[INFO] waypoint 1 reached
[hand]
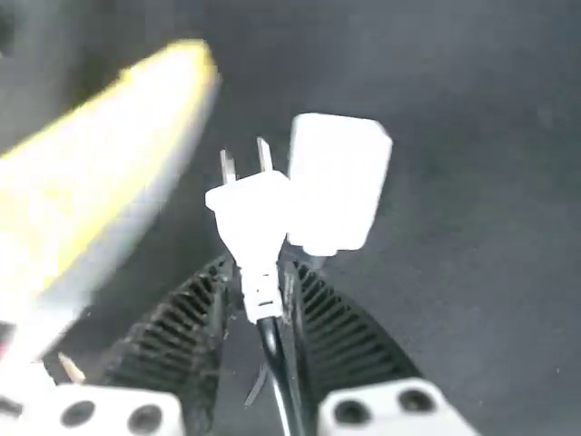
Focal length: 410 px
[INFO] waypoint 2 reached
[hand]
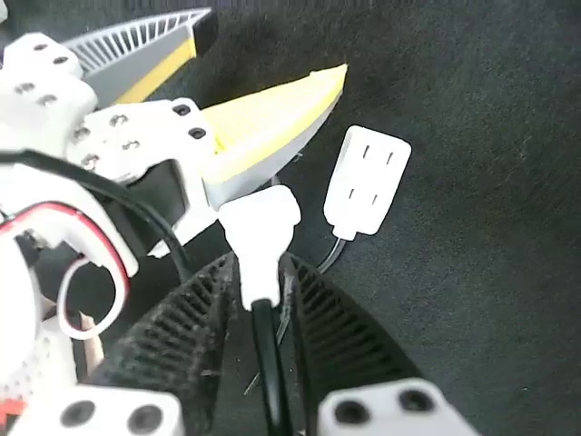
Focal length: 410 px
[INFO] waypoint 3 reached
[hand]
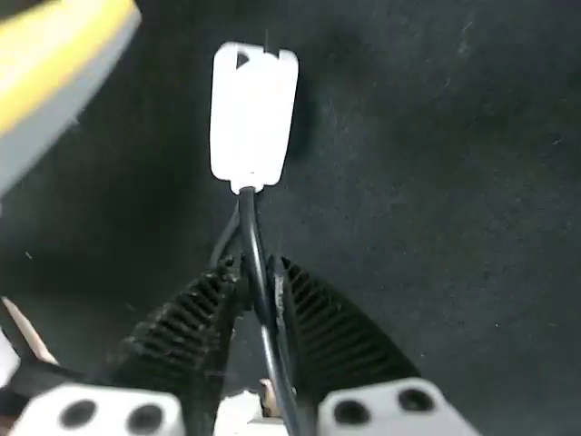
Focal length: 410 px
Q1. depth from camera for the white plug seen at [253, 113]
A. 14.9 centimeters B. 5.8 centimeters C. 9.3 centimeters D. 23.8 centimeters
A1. A. 14.9 centimeters

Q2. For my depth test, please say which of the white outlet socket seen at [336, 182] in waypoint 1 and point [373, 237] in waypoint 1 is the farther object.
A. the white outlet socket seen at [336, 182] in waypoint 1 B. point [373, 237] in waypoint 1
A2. B. point [373, 237] in waypoint 1

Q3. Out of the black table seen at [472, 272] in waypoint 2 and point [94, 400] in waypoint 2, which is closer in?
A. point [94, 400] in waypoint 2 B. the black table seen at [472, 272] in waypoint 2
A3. A. point [94, 400] in waypoint 2

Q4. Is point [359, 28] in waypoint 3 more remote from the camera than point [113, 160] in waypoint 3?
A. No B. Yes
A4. A. No

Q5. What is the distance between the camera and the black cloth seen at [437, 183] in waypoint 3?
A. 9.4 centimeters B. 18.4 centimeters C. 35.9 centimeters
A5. B. 18.4 centimeters

